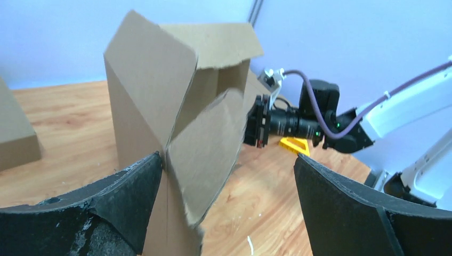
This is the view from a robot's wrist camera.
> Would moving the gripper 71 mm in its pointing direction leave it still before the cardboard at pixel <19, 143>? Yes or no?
yes
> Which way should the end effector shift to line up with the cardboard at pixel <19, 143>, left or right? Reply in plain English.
Going by the photo, left.
